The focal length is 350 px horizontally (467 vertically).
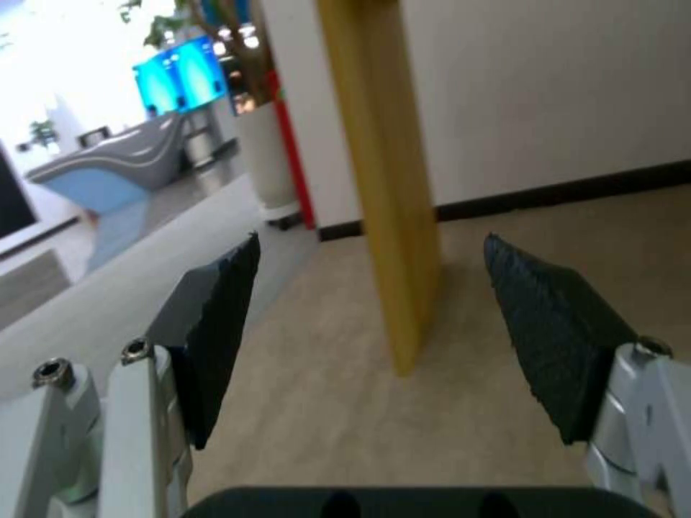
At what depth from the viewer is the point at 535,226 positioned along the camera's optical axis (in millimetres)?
998

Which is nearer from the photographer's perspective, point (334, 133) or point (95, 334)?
point (334, 133)

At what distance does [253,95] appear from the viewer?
1.668m

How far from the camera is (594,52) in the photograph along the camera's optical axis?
91.4cm

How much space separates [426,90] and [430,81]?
2.5 centimetres

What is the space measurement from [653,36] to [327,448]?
1.076 meters

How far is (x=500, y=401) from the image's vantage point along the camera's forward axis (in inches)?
23.72

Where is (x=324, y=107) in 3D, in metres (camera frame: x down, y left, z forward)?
(-0.427, 0.082, 1.297)

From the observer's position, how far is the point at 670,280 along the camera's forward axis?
0.676 m

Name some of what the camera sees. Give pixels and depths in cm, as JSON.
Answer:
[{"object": "table leg", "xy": [382, 180], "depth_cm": 62.3}]

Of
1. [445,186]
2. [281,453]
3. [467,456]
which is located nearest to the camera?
[467,456]

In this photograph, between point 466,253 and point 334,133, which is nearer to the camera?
point 466,253

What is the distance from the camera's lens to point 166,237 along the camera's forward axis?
107.97 inches

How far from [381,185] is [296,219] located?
51.31 inches

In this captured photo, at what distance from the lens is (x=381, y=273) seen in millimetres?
657

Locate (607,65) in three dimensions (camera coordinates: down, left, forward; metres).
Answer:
(-0.386, -0.694, 0.911)

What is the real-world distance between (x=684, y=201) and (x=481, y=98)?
543mm

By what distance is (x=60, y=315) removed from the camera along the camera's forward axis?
201.8cm
